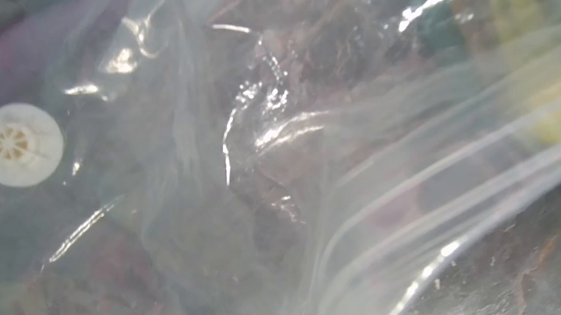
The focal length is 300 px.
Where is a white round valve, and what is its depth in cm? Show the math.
Pixel: (18, 136)
Edge pixels: (19, 103), (19, 187)
Apparent size = 187 - 103 = 84 px
Actual size ≈ 5.9 cm
Depth = focal length × actual size / apparent size = 300 × 5.9 / 84 = 21.1 cm
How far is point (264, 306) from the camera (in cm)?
20.3
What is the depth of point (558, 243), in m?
0.226
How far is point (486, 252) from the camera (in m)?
0.221
